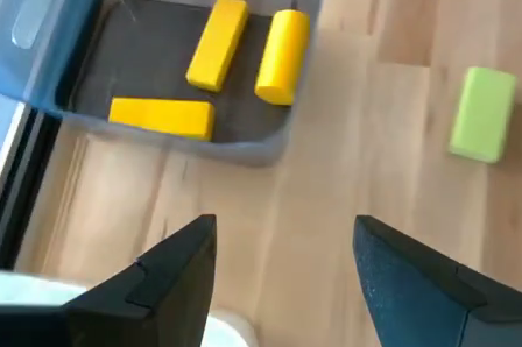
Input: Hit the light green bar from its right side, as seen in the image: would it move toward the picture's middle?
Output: yes
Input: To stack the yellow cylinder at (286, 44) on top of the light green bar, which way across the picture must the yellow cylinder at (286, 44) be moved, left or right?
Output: right
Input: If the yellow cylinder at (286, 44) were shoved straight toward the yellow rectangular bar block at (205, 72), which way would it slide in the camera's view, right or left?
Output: left
